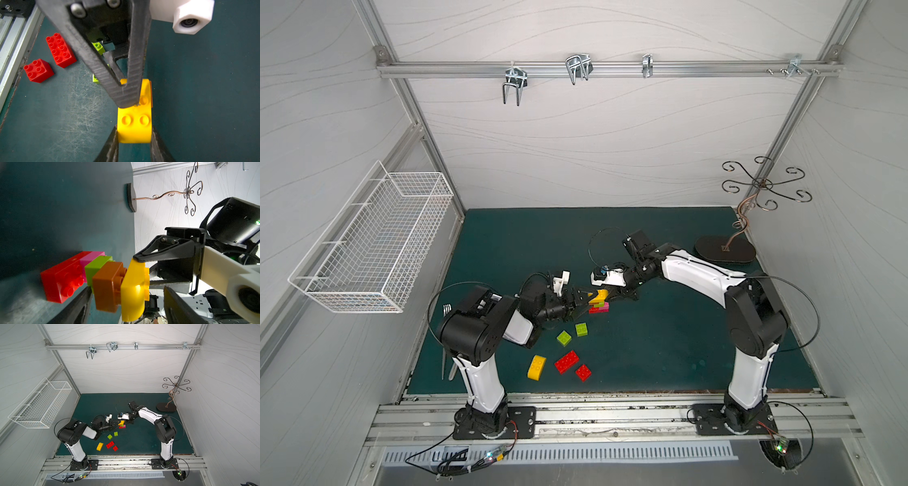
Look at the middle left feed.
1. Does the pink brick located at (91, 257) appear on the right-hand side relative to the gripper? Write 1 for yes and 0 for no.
0
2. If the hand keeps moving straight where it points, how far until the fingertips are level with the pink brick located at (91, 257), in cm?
3.2 centimeters
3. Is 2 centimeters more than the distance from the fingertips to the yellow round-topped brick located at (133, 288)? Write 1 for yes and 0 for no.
0
